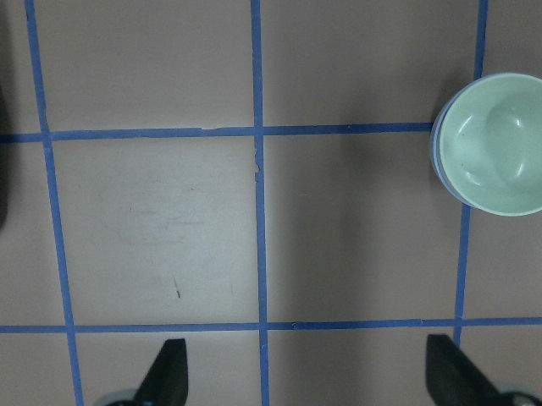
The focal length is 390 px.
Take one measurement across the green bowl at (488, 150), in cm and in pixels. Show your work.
Physical size ≈ 12.9 cm
Opposite edges: (488, 76), (488, 211)
Size in the image = 211 − 76 = 135 px
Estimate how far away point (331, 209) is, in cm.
45.9
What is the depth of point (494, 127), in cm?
42.5
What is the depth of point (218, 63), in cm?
42.9
